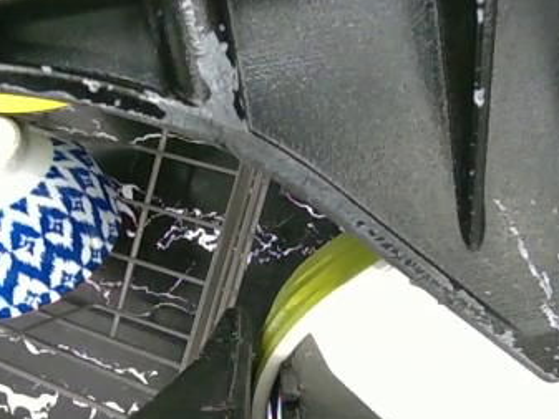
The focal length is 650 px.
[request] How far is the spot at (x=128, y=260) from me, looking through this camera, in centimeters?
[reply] Approximately 37.8cm.
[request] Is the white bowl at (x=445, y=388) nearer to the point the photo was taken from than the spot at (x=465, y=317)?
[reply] No
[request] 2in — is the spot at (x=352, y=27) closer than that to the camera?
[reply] No
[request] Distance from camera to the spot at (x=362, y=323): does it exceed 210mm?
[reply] No
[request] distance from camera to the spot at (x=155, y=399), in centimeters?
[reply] Looks like 9.0cm.
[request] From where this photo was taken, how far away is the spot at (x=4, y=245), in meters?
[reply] Roughly 0.284m from the viewpoint.
